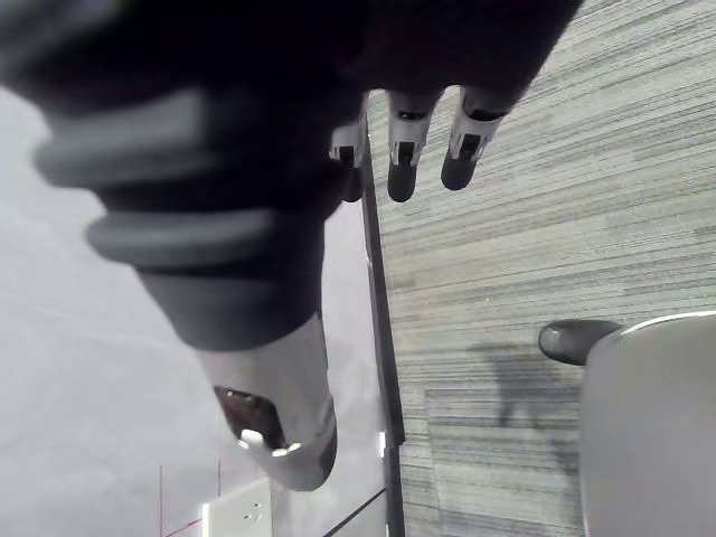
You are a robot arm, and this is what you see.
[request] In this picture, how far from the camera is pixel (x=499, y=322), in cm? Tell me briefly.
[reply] In this image, the depth of pixel (x=499, y=322) is roughly 58.0 centimeters.
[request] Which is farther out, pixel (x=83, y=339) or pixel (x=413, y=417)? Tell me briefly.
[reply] Seen from the camera, of pixel (x=83, y=339) and pixel (x=413, y=417) the further one is pixel (x=413, y=417).
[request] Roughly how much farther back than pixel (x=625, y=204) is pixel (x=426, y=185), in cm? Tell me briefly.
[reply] The difference in camera distance, pixel (x=426, y=185) minus pixel (x=625, y=204), is 18.9 centimeters.
